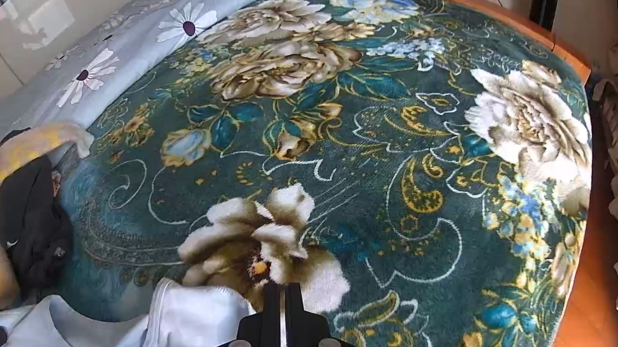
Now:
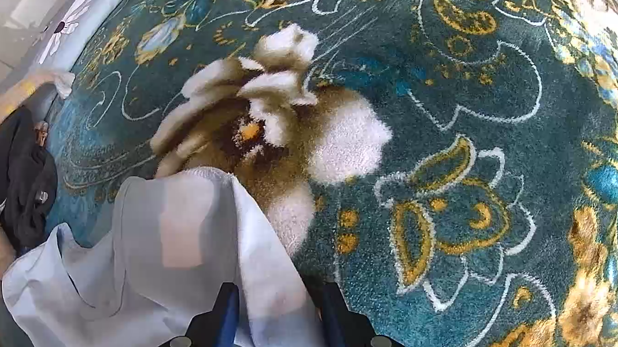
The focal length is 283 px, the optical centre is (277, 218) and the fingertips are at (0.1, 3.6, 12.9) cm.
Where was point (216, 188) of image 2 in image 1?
[240, 307]
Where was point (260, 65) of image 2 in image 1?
[271, 215]
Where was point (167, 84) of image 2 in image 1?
[193, 201]
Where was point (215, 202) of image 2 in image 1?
[235, 316]
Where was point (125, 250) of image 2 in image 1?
[162, 332]
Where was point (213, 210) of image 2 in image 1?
[234, 321]
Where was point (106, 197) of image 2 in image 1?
[132, 279]
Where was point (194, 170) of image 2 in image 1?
[223, 290]
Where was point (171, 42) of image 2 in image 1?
[197, 159]
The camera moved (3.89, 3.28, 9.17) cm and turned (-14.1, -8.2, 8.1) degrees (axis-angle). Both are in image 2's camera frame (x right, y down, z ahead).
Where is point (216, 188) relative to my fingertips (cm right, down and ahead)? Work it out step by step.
Same point in image 1: (240, 307)
Lens distortion: small
With the camera's turn undone = (240, 307) rotated by (14.1, 8.2, -8.1) degrees = (289, 236)
Parallax in x = 289 - 216 = 73 px
Pixels from centre = 289 - 277 = 12 px
Depth = (focal length * move right - pixels from centre * move ahead) / parallax = (283 * 3.89 - 12 * 9.17) / 73 = (1100.87 - 110.04) / 73 = 990.83 / 73 = 13.6 cm
Right of the camera = (x - centre x) * depth / focal length = (216 - 277) * 13.6 / 283 = -2.9 cm
Down from the camera = (y - centre y) * depth / focal length = (188 - 218) * 13.6 / 283 = -1.4 cm
From the fingertips = (right, down, depth) - fingertips = (-2.9, -1.4, 13.6) - (0.1, 3.6, 12.9) = (-3.0, -5.0, 0.7) cm
Is that point where the fingertips would close? no
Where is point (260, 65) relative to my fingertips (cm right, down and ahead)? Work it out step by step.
Same point in image 1: (271, 215)
Lens distortion: too large to triangulate
Depth: about 17.1 cm
Right of the camera: about -1.1 cm
Down from the camera: about -10.3 cm
From the fingertips = (right, down, depth) - fingertips = (-1.1, -10.3, 17.1) - (0.1, 3.6, 12.9) = (-1.2, -13.9, 4.2) cm
Is that point where the fingertips would close? no
